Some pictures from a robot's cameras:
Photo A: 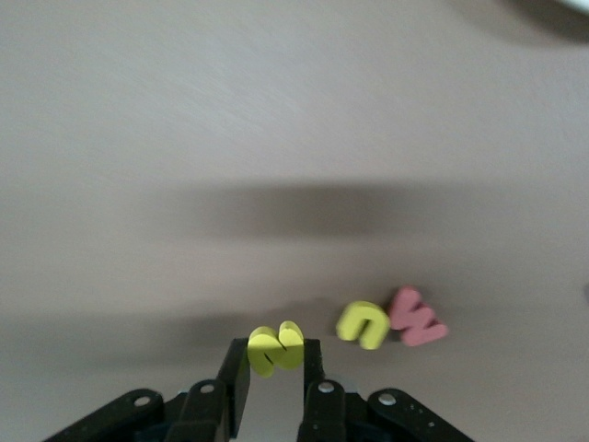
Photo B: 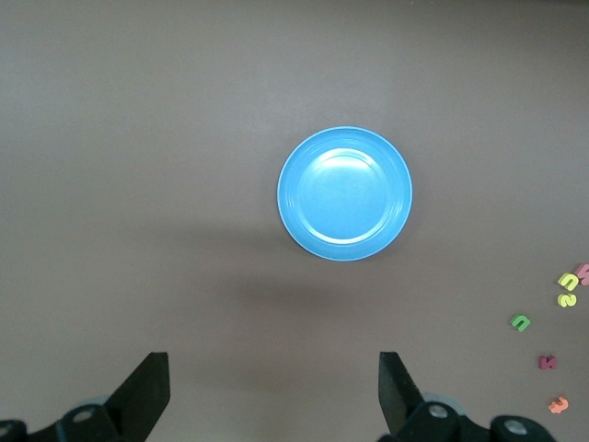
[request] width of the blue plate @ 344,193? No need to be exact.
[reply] Roughly 0.20 m
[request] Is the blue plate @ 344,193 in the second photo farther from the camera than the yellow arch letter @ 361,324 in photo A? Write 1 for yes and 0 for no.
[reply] 1
